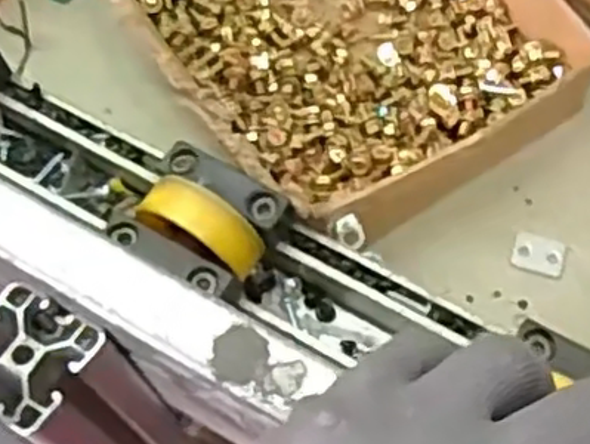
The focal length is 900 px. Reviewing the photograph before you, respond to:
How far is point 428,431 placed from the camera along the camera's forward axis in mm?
194

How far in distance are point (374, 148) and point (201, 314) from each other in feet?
0.375

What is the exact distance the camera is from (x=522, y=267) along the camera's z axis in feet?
1.213

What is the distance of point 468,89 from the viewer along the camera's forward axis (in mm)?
379

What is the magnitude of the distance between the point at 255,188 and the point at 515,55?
0.453 ft

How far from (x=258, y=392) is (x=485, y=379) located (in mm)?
88

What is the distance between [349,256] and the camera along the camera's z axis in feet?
1.122

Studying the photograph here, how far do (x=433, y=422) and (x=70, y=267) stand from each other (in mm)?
148

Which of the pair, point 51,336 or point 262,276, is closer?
point 51,336

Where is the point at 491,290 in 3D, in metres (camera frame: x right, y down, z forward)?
(0.081, 0.029, 0.368)

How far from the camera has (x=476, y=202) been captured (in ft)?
1.286

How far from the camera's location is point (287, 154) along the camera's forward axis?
1.226ft

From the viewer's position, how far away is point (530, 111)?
353mm

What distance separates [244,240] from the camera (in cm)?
33.1

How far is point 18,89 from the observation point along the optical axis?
1.282ft

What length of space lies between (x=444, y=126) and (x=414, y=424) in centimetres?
19.5

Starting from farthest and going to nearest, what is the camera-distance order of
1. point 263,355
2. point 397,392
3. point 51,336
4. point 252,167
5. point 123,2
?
point 123,2 > point 252,167 > point 51,336 > point 263,355 > point 397,392

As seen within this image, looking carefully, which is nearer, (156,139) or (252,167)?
(252,167)

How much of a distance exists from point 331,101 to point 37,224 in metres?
0.143

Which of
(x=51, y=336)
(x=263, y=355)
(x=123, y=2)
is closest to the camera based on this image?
(x=263, y=355)

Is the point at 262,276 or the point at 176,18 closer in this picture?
the point at 262,276

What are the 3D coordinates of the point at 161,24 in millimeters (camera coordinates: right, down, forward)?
(-61, -91, 419)

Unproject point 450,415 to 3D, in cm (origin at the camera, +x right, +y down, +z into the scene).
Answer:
(3.4, 4.2, 19.8)
